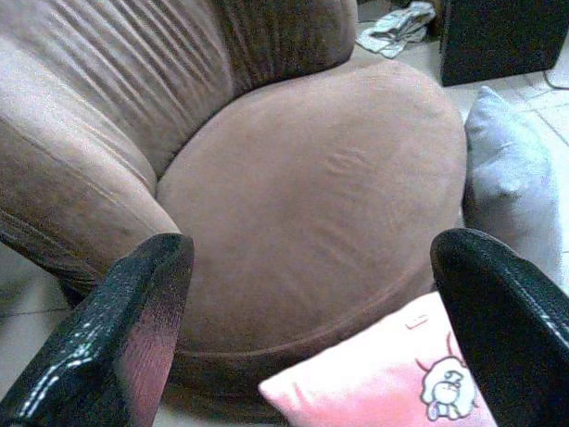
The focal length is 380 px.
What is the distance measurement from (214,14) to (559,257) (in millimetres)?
809

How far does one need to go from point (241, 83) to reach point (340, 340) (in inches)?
24.37

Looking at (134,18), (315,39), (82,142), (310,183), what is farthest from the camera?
(315,39)

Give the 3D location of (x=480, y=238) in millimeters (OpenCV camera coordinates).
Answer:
(44, 6, 86)

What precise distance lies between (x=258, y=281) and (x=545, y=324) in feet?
1.47

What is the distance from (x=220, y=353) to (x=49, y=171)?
0.944 ft

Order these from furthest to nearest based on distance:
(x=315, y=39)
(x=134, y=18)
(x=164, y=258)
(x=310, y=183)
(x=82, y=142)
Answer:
(x=315, y=39)
(x=134, y=18)
(x=310, y=183)
(x=82, y=142)
(x=164, y=258)

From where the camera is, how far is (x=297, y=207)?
54.9 centimetres

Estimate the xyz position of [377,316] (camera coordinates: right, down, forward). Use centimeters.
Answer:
(11.6, 12.9, 47.9)

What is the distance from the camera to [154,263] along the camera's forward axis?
0.08 metres

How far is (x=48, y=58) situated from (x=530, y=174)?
716 mm

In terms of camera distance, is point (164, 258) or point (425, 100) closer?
point (164, 258)

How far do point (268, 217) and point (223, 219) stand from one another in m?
0.07

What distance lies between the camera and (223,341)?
0.48m

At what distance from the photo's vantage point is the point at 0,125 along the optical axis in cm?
37.5

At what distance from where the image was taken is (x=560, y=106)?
3.829 feet

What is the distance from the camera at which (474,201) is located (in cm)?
60.4

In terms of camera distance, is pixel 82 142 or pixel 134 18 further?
pixel 134 18

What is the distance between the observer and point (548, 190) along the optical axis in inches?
22.93

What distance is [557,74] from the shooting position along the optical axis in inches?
50.59

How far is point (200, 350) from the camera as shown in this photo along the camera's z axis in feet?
1.61

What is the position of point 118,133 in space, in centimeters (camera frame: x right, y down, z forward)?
(-26.4, -12.6, 60.2)
